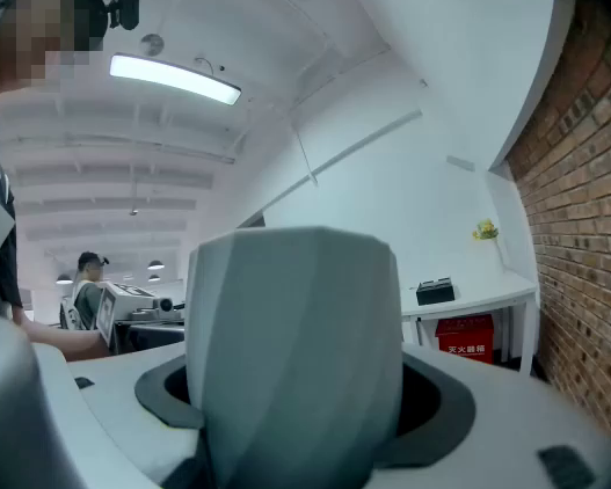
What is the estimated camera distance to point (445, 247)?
1147 millimetres

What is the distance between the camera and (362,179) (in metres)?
1.549

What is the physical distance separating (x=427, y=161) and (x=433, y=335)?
1.425m

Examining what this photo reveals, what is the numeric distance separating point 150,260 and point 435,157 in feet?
25.371

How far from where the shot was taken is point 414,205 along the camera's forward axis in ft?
4.202

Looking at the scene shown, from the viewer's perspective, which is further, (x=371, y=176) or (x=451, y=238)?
(x=371, y=176)

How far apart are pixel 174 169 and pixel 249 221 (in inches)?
83.85

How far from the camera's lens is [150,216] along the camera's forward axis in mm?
4135

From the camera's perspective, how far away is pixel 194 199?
14.492 ft

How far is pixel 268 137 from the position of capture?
2.271 meters

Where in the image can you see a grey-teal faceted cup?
[292, 365]

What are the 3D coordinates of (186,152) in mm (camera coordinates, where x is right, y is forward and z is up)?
(-1837, 2206, 1443)

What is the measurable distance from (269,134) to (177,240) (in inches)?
219.81

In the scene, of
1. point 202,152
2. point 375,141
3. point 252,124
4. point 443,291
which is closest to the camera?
point 443,291

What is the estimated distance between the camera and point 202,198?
4.197 m

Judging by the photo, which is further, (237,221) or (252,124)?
(237,221)

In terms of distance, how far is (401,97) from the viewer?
115.1 cm

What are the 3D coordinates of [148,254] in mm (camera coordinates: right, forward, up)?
(-5546, 4924, -331)
